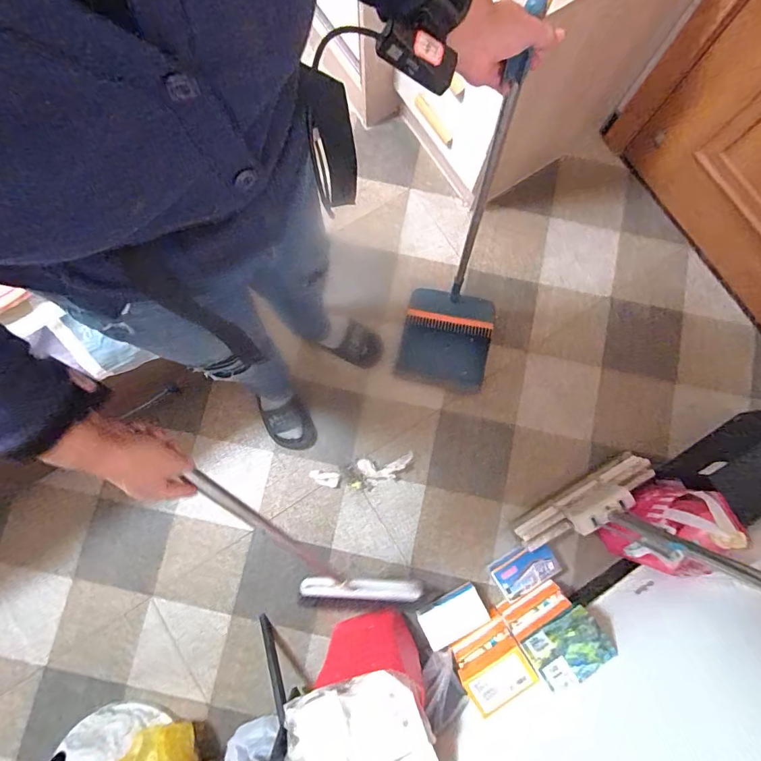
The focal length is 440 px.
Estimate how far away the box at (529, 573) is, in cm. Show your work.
Edges: (496, 585), (553, 552)
True size ≈ 16.5 cm
Size in the image = √((553 − 496)² + (585 − 552)²) = 66 px
Distance from the camera = focal length × true size / size in the image = 440 × 16.5 / 66 = 110.0 cm
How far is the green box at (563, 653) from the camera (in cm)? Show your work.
Edges: (539, 675), (604, 627)
True size ≈ 16.3 cm
Size in the image = √((604 − 539)² + (675 − 627)²) = 81 px
Distance from the camera = focal length × true size / size in the image = 440 × 16.3 / 81 = 88.5 cm
